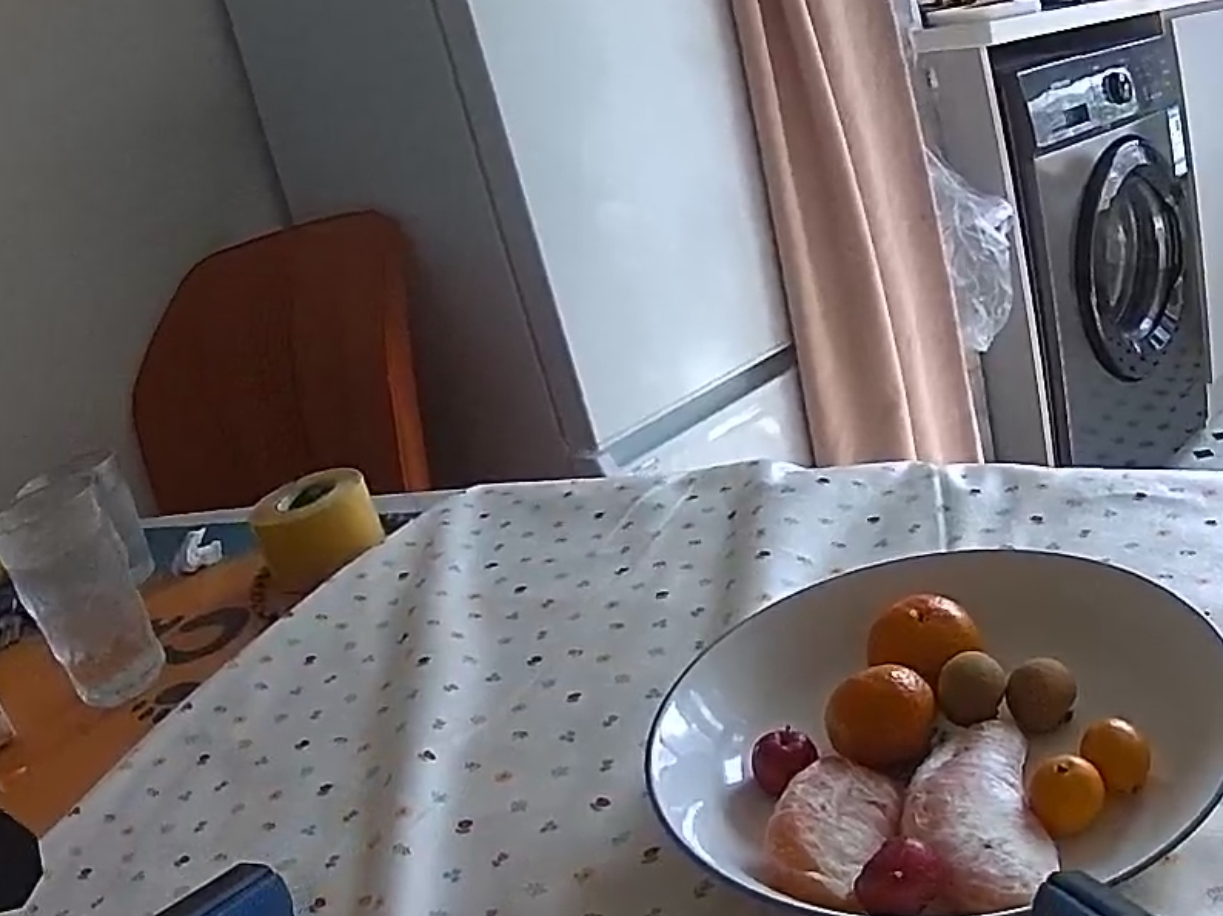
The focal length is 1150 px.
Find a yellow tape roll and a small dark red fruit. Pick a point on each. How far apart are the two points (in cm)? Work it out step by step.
Yellow tape roll: pixel (316, 525), depth ≈ 67.6 cm
Small dark red fruit: pixel (778, 755), depth ≈ 39.6 cm
Difference across the image ≈ 26.7 cm
Depth difference = 67.6 − 39.6 = 28.0 cm
Total distance = √(difference across the image² + depth difference²) = √(26.7² + 28.0²) = 38.7 cm
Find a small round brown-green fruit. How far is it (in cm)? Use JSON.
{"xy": [1045, 685], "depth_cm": 38.6}
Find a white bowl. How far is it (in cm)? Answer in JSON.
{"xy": [1146, 658], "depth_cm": 38.5}
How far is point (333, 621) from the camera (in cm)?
62.0
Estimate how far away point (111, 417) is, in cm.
134.7
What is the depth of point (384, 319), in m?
1.191
